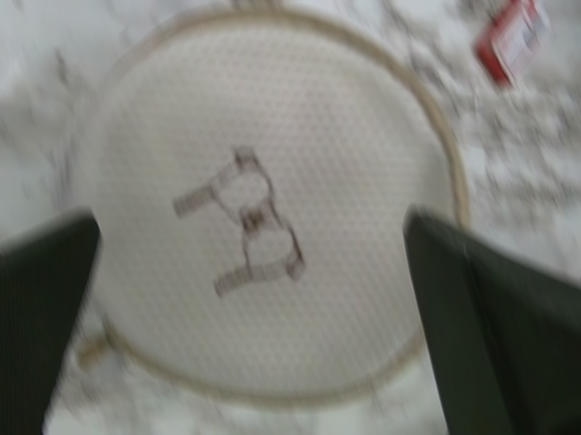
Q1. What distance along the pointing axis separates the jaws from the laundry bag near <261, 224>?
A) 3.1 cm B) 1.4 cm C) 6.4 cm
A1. A)

